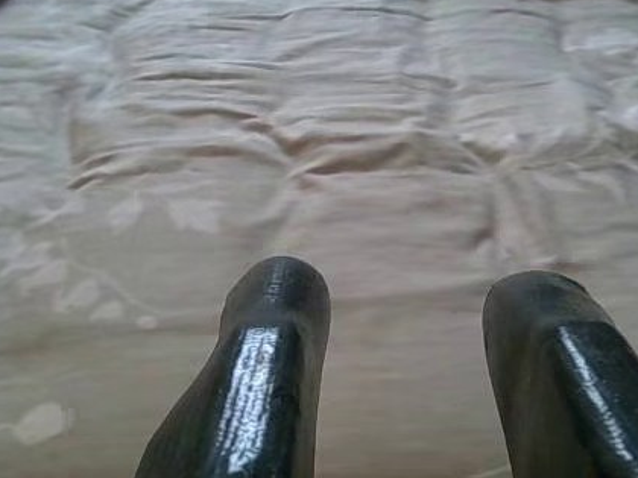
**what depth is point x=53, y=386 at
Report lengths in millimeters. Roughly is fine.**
298 mm

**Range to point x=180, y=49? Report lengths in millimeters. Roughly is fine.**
561 mm

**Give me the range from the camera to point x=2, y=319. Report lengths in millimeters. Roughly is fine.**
327 mm

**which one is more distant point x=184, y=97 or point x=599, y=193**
point x=184, y=97

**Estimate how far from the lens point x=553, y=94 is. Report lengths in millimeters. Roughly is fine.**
506 mm

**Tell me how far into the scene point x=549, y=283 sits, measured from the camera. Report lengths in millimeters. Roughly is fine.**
88 mm

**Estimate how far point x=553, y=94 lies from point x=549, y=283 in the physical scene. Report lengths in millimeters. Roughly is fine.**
466 mm

